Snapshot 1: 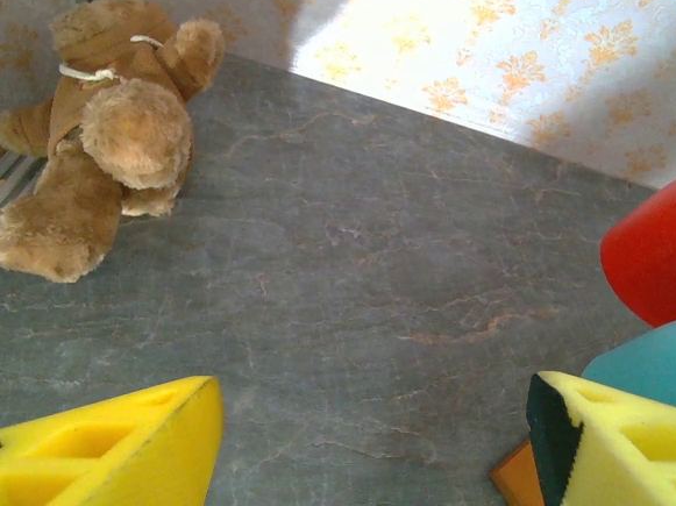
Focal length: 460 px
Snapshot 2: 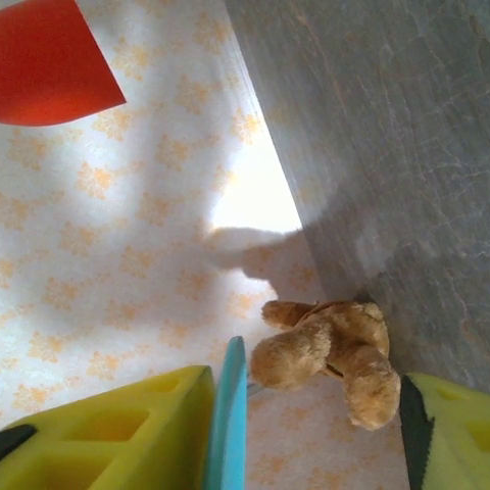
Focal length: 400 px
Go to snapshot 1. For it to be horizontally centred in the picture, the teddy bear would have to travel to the right.
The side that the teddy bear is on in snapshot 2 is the right.
